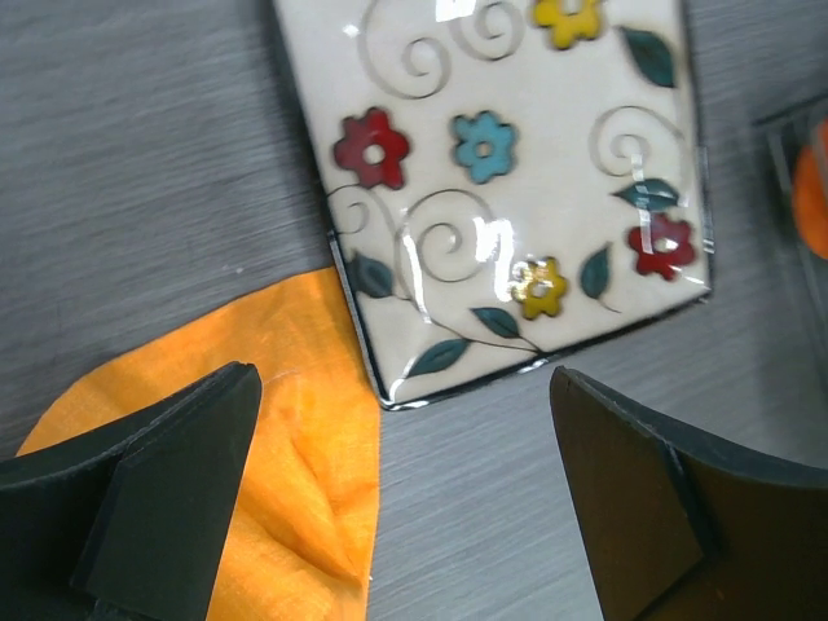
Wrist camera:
1. If the gripper were to line up with the bright orange cloth at (303, 527), would it shift left or right? Tell me briefly.
Left, I think.
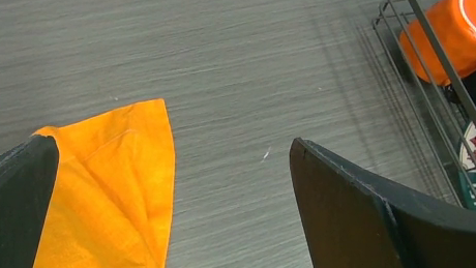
2. If the gripper were to line up with the orange mug at (472, 19), would it shift left or right? Tell me briefly.
Right, I think.
